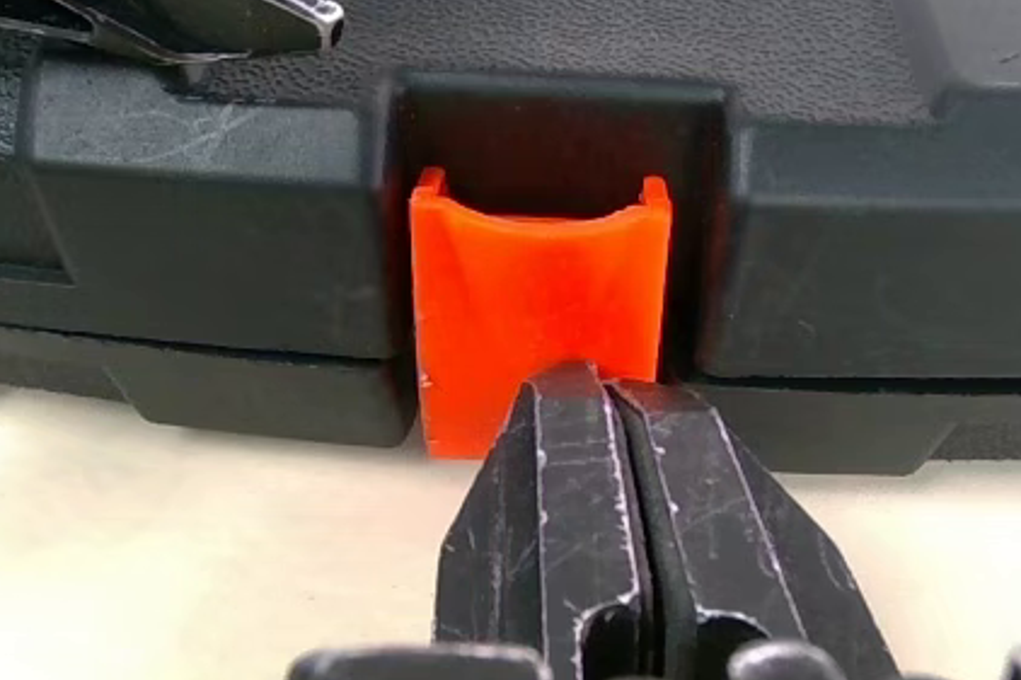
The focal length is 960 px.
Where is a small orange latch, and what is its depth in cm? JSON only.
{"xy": [535, 303], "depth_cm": 9.7}
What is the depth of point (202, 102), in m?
0.098
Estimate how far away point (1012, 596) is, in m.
0.128
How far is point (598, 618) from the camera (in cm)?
6.1
